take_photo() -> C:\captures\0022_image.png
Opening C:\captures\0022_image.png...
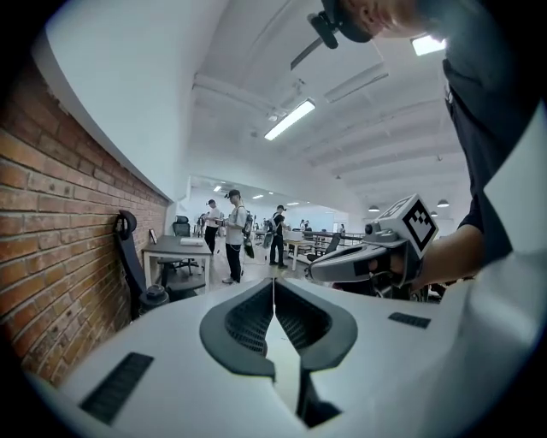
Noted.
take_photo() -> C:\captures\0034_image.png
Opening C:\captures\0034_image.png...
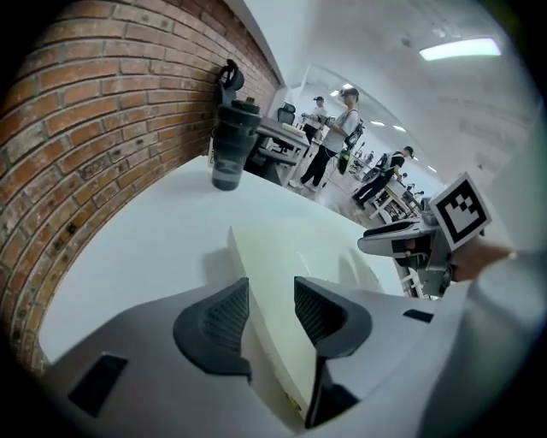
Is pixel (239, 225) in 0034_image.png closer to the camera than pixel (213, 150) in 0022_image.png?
Yes

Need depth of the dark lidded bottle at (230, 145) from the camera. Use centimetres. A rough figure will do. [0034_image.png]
Approx. 22 centimeters

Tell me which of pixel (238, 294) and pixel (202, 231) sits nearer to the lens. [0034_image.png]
Pixel (238, 294)

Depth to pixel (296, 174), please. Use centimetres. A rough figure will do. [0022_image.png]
Approx. 408 centimeters

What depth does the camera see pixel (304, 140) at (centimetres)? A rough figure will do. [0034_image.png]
Approx. 139 centimeters

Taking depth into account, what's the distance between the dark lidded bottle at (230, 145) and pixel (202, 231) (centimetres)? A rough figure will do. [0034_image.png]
Approx. 17 centimeters

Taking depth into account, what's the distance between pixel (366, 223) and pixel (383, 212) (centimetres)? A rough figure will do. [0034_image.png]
Approx. 131 centimeters

